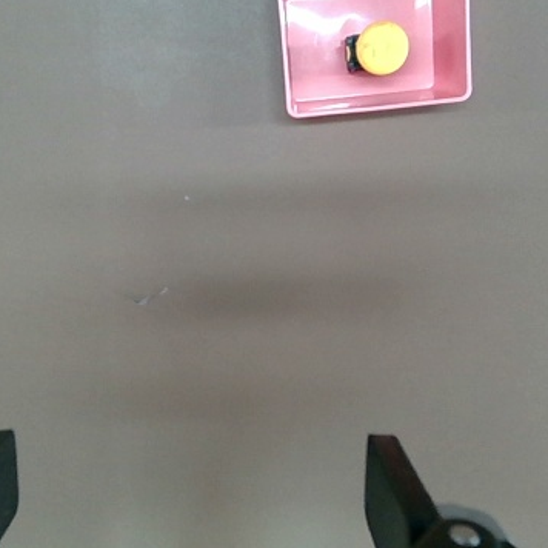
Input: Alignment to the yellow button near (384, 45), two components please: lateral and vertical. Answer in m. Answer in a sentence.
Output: The end effector points straight at the yellow button near (384, 45) after shifting 0.124 metres right and 0.166 metres up.
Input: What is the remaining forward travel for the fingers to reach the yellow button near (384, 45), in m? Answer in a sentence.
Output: In the pointing direction, the distance still to close between the jaws and the yellow button near (384, 45) is 0.300 metres.
